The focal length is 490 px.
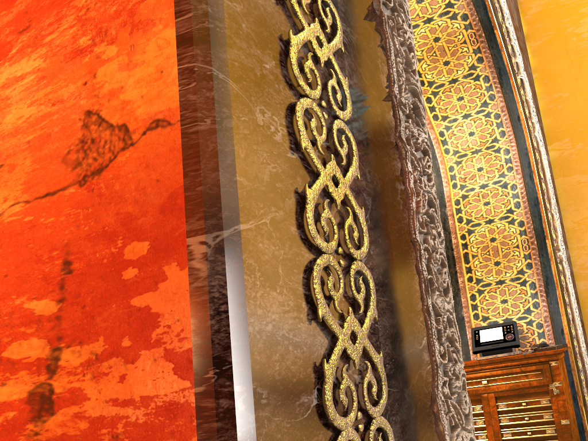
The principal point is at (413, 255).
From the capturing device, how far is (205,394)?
0.70 meters

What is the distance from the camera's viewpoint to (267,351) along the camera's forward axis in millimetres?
782

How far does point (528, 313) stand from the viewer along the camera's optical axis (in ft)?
15.8

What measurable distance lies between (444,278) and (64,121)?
0.91m

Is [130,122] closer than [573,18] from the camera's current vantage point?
Yes

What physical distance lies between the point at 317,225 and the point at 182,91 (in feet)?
1.12

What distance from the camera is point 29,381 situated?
0.86m

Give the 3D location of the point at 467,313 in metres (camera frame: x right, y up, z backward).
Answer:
(0.59, -0.60, -5.06)

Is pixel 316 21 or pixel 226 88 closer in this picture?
pixel 226 88

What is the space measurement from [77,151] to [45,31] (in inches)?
12.0

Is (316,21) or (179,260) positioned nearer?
(179,260)

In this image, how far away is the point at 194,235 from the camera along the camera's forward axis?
75 centimetres

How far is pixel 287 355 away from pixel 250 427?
138mm

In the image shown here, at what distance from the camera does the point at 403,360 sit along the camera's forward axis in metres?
1.23

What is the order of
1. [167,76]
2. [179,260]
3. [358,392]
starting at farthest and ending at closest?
[358,392] > [167,76] > [179,260]

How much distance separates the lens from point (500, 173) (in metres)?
5.11

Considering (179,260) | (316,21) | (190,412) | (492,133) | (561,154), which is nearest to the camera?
(190,412)

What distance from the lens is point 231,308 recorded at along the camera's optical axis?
2.42 feet

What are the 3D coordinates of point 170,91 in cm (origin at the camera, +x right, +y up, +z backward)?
(-40, 27, -81)

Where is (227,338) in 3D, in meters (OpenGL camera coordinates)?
(-0.27, -0.12, -0.72)

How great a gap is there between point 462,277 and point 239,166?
441cm

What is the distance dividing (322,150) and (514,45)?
13.4 feet

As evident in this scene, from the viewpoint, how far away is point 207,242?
743mm
